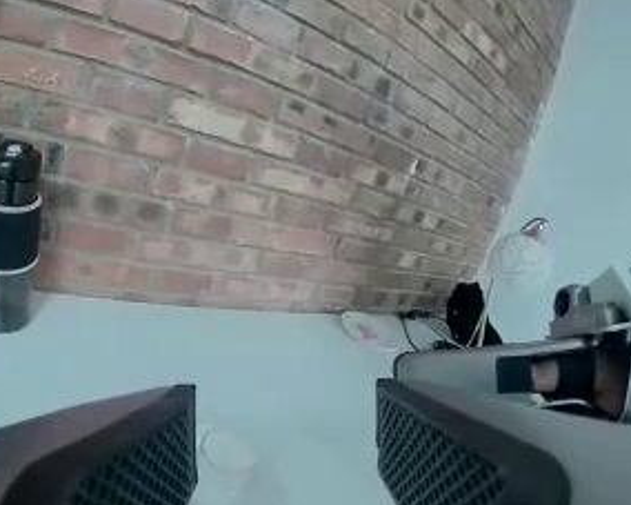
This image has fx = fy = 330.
From where the camera is, is the spot at (436, 228) the more distant one compared to the point at (223, 457)? (yes/no)
Yes.
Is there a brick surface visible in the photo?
Yes, a brick surface is visible.
am i right that the spot at (389, 305) is further from camera than the spot at (116, 7)
(yes/no)
Yes.
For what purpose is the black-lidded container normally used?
Holding drinks
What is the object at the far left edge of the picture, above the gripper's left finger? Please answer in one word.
Bottle
Give the 3D distance separating the point at (223, 457) and the spot at (525, 179). A rough figure will do. Say it as you would aloud.
One thousand one hundred sixty-nine millimetres.
